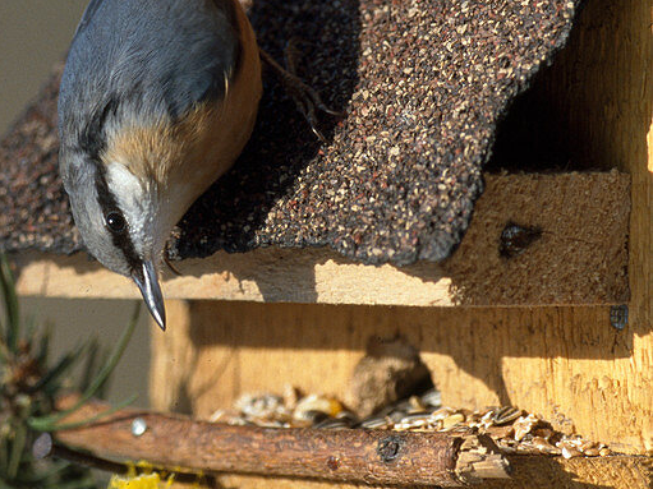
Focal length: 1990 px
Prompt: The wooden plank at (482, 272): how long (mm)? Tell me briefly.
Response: Measured along its longest side, the wooden plank at (482, 272) is about 150 mm.

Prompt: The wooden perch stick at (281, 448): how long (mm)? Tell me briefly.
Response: Measured along its longest side, the wooden perch stick at (281, 448) is about 121 mm.

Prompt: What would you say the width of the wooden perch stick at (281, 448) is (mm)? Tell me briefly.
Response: The wooden perch stick at (281, 448) has a width of 11 mm.

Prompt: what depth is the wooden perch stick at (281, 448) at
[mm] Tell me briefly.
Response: The wooden perch stick at (281, 448) sits 520 mm from the camera.

